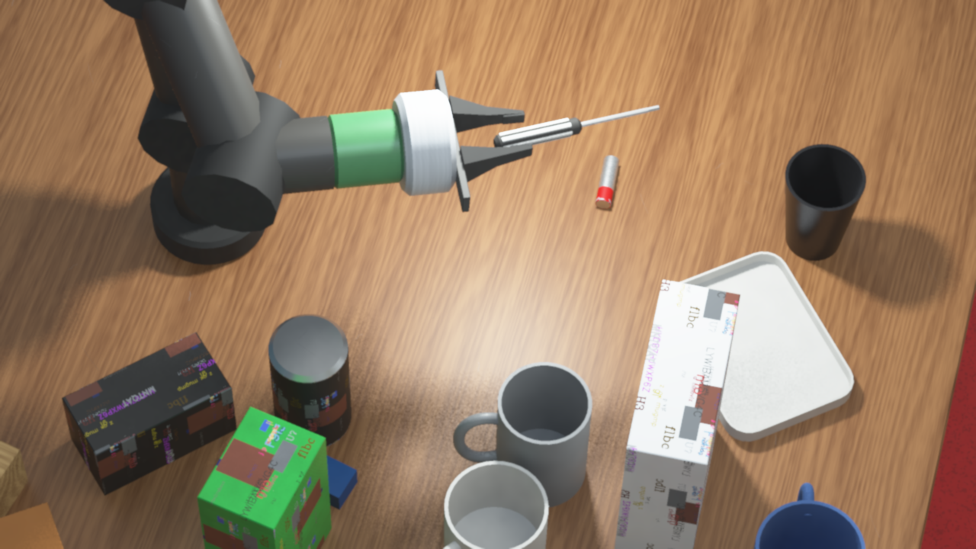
the camera and the can at (x=311, y=375) more than 4 m apart? (yes/no) -> no
distance from camera to the spot at (x=921, y=153)? Answer in m. Digits only. -> 2.57
Tell me how far into the scene the mug at (x=538, y=416) sits, measured from the camera. Answer in m. Digits only. -> 2.38
Camera distance of the box at (x=675, y=418)? Answer in m. Digits only. -> 2.16
Calculate the distance from the box at (x=675, y=418) to the can at (x=311, y=375). Answer in m. Digits only. -> 0.32
